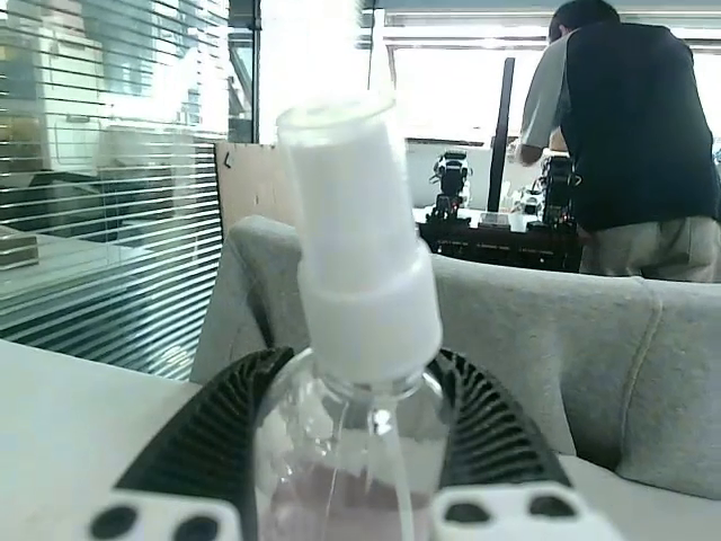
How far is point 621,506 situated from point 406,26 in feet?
7.716

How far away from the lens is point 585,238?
1.310 meters

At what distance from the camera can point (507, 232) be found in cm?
129.7

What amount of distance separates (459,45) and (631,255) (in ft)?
4.985

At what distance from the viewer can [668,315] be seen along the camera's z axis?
0.386 metres

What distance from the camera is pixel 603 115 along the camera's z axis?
122.1 centimetres

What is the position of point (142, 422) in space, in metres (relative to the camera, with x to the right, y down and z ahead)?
(-0.237, 0.158, 0.531)

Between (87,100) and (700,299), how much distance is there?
1.113 metres

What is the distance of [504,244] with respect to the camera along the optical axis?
1.310m

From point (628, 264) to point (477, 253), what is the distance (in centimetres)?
36.3

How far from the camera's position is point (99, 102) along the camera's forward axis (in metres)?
1.060

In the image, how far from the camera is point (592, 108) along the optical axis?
1230 mm

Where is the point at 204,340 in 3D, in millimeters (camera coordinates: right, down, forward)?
(-175, 74, 538)

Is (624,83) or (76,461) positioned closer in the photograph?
(76,461)

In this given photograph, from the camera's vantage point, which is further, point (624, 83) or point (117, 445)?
point (624, 83)

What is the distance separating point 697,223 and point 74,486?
129.9 centimetres

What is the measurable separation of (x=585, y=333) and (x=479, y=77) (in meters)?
2.217

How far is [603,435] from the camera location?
1.476ft

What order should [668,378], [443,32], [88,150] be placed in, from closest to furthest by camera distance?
[668,378]
[88,150]
[443,32]

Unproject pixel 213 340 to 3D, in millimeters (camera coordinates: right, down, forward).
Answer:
(-164, 73, 531)

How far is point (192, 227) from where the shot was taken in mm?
1318

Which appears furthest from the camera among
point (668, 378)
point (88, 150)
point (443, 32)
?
point (443, 32)

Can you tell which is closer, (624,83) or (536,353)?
(536,353)
